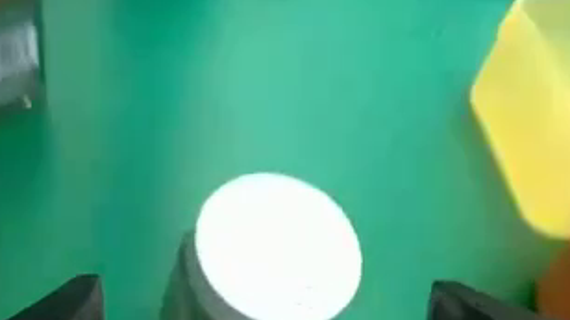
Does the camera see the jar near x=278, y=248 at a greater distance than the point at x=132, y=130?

no

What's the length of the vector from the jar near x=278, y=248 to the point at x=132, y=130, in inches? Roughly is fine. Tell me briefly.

Roughly 7 in.

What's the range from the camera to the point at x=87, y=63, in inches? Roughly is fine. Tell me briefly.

The camera is 13 in from the point at x=87, y=63.

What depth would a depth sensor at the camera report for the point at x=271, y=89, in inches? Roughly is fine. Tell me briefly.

14 in or so.

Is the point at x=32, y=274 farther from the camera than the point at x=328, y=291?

yes

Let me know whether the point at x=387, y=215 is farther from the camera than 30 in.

no

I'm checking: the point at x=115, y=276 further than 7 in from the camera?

yes

